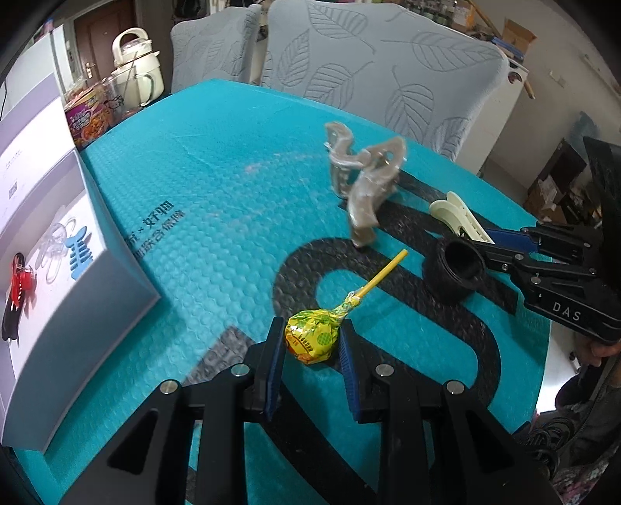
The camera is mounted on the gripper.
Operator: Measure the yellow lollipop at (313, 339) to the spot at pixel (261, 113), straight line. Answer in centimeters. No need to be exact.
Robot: roughly 27 cm
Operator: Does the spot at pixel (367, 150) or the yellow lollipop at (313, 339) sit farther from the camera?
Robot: the spot at pixel (367, 150)
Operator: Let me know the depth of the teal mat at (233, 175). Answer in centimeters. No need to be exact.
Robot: roughly 19 cm
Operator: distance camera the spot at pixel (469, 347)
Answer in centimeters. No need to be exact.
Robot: roughly 12 cm
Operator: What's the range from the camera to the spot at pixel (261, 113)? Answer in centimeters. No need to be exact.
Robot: roughly 25 cm
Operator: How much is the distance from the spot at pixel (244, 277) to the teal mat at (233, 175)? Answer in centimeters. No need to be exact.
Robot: roughly 10 cm
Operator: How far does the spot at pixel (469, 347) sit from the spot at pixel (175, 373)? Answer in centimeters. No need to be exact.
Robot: roughly 18 cm
